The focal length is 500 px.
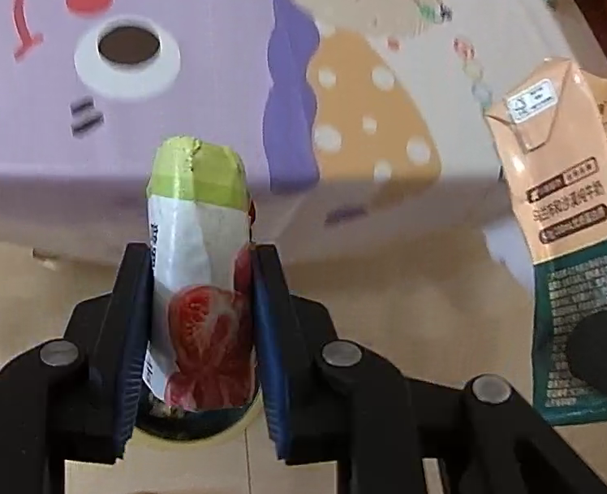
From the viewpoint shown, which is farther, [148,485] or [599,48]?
[599,48]

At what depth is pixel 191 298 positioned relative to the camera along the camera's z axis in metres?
0.10

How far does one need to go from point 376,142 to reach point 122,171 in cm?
15.7

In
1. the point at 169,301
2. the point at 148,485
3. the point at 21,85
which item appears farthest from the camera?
the point at 148,485

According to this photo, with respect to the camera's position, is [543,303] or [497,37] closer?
[543,303]

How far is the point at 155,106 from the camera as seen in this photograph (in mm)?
276

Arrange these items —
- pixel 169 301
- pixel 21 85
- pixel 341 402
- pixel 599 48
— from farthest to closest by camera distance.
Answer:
pixel 599 48
pixel 21 85
pixel 169 301
pixel 341 402

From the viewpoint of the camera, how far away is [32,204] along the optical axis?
0.26m

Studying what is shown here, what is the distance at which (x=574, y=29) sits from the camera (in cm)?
176.6

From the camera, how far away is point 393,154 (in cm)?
31.5

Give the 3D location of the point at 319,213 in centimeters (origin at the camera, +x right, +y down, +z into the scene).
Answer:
(1.0, -2.1, 32.2)

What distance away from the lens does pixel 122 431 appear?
7.3cm

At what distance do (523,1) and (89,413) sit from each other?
0.53m

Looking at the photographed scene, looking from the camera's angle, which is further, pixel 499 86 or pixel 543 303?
pixel 499 86

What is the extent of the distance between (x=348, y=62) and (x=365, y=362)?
288 mm

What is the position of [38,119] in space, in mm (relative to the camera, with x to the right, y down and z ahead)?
(-150, -69, 250)

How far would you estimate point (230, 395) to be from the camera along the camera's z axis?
4.27 inches

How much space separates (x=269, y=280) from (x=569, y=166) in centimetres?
9.1

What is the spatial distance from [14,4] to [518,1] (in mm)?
462

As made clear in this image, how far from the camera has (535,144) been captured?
0.14 meters

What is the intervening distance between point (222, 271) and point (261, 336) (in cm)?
1.8

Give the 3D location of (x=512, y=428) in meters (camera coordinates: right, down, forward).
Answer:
(0.032, 0.028, 0.067)

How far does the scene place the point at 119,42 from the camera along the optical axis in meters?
0.28
